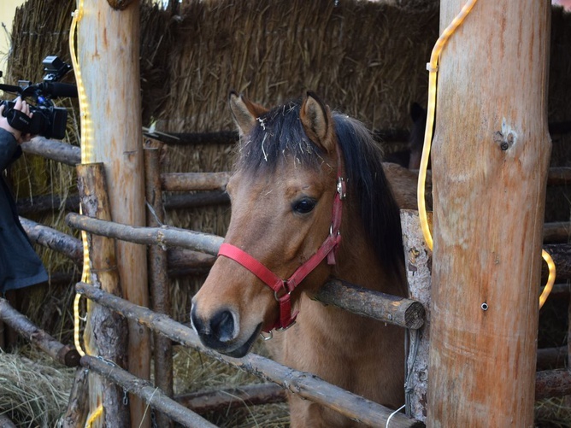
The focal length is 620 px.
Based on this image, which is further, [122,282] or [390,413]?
[122,282]

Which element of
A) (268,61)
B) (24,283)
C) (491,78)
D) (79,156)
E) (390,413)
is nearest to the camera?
(491,78)

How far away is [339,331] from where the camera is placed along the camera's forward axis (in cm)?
243

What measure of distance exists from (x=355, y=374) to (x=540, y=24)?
1.54m

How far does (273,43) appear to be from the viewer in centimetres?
524

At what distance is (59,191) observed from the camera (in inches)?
187

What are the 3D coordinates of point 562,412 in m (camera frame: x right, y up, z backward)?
(1.70, -1.22, -3.79)

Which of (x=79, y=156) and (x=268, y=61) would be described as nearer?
(x=79, y=156)

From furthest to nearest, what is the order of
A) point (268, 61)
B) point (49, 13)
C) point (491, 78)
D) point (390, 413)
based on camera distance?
point (268, 61), point (49, 13), point (390, 413), point (491, 78)

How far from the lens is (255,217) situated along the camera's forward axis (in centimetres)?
194

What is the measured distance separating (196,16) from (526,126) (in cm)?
385

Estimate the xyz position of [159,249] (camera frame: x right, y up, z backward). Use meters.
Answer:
(-0.67, -0.19, -3.33)

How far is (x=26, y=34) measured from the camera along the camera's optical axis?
4.38 meters

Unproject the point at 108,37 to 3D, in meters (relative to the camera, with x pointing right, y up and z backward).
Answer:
(-0.88, 0.87, -3.08)

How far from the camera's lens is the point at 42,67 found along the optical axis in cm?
449

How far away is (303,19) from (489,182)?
13.7ft

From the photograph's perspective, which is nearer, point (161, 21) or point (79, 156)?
point (79, 156)

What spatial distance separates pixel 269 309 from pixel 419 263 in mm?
491

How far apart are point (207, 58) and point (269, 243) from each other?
3.39 m

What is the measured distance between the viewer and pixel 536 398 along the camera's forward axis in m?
1.93

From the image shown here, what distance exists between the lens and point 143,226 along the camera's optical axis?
10.0ft

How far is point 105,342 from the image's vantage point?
3.17 meters

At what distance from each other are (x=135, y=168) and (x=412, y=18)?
3.63 meters
